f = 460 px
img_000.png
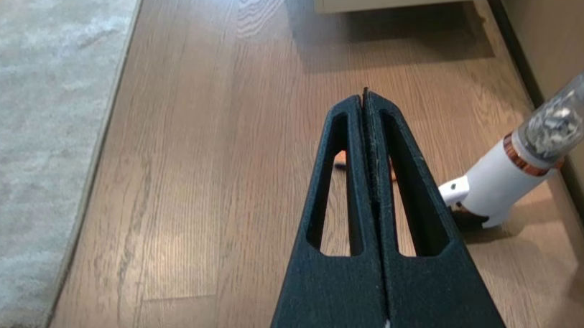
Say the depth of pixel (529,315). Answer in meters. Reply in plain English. 0.710 metres from the camera.
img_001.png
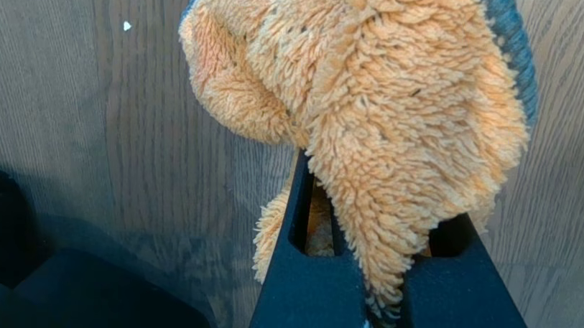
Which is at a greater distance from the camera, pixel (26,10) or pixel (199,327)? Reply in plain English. That would be pixel (199,327).
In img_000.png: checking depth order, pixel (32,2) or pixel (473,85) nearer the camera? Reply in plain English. Pixel (473,85) is closer.
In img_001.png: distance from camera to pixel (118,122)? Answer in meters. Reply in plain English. Roughly 0.447 metres from the viewpoint.
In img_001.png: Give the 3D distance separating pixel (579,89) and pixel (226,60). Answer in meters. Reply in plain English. My estimate is 0.387 metres.
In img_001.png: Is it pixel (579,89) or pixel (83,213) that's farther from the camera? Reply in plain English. Pixel (83,213) is deeper.
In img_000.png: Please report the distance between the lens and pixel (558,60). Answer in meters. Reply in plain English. Its depth is about 0.794 metres.
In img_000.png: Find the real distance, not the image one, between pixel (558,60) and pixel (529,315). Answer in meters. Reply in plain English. They're about 0.448 metres apart.
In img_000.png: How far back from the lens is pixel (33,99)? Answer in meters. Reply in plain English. 1.079 metres.
